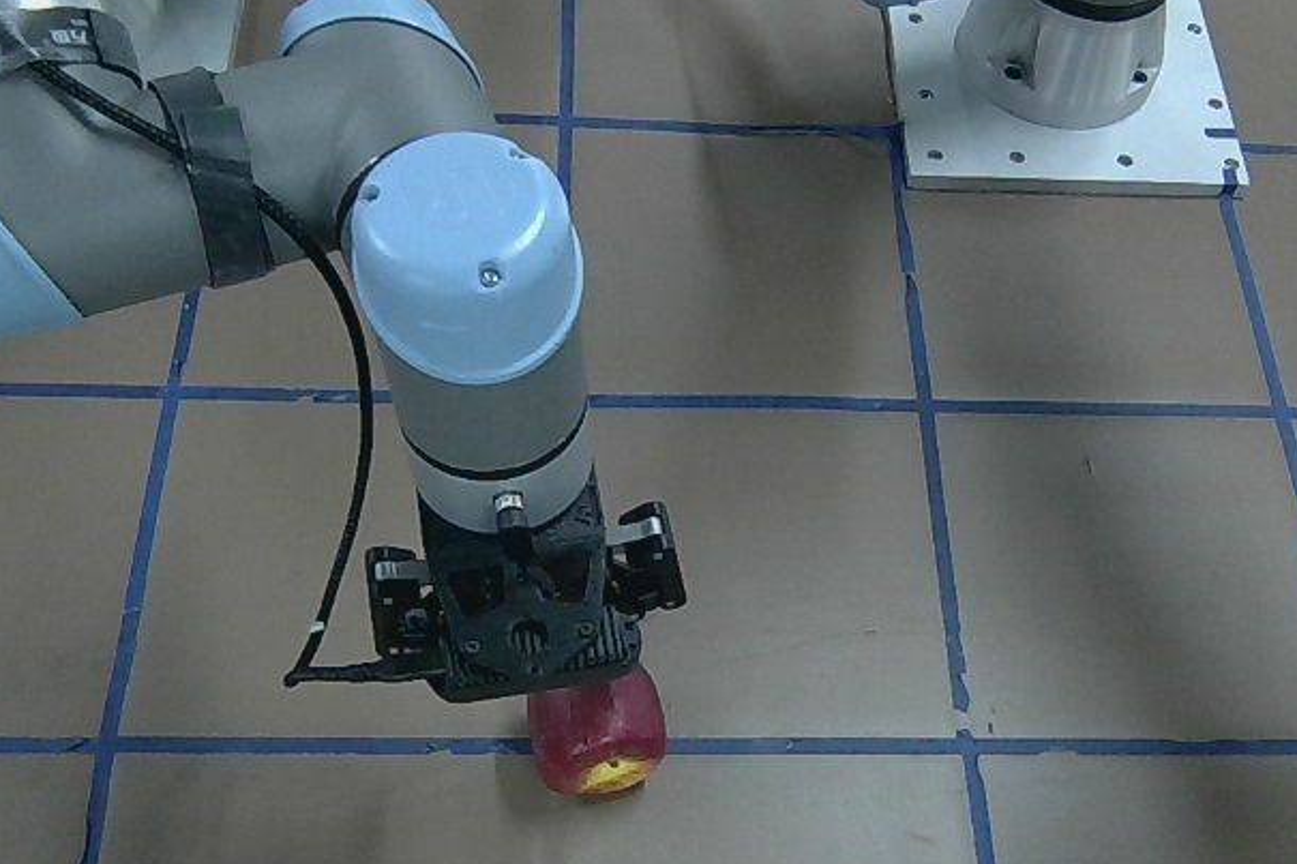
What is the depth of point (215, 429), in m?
0.948
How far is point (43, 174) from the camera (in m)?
0.531
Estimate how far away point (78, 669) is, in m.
0.862
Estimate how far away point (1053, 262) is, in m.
1.050
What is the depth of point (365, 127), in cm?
55.1
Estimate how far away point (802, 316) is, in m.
1.014
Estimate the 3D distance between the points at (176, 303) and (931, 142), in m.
0.541
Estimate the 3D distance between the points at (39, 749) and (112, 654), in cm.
6.6
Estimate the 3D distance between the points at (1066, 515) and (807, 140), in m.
0.345
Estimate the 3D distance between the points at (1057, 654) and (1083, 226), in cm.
34.1
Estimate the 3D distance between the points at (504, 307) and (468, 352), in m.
0.022
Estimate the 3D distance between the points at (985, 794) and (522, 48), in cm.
64.9
